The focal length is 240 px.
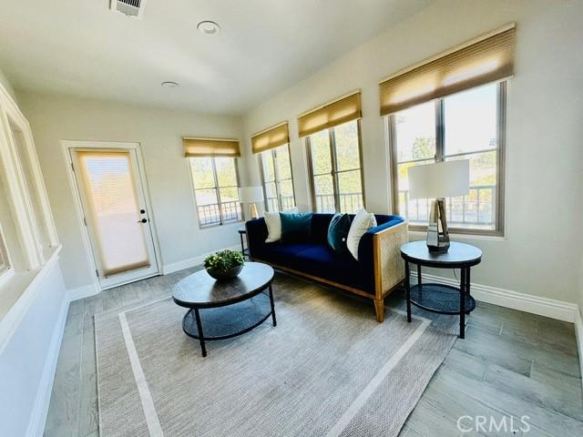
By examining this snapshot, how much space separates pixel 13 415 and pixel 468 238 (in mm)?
3303

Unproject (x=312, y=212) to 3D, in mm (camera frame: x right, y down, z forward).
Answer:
(329, -91, 3725)

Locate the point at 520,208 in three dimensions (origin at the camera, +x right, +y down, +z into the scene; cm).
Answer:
(188, -9, 199)

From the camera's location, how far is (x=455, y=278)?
2.44 meters

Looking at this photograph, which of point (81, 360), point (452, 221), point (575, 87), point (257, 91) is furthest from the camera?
point (257, 91)

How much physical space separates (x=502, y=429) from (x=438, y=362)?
433mm

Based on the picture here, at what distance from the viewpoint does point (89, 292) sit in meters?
3.36

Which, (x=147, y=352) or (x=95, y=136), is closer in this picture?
(x=147, y=352)

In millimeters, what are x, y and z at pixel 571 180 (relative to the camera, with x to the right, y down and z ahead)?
(2032, -274, 1759)

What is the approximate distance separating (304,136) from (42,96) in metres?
3.37

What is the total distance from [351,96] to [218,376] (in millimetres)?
3078

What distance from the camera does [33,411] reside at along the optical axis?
4.52 ft

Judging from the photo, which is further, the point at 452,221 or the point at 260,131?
the point at 260,131

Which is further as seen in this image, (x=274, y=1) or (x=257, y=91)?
(x=257, y=91)

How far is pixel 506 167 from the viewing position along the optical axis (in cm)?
201

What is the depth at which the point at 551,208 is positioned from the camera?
1860 mm

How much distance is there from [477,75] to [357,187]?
155 cm

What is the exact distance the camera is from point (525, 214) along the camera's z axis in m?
1.98

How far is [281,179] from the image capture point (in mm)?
4371

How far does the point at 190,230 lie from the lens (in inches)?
168

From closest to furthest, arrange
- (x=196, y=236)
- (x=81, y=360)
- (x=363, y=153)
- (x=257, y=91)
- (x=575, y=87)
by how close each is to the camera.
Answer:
(x=575, y=87)
(x=81, y=360)
(x=363, y=153)
(x=257, y=91)
(x=196, y=236)

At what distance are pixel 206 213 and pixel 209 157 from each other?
3.34ft

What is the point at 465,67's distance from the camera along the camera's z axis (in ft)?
6.79
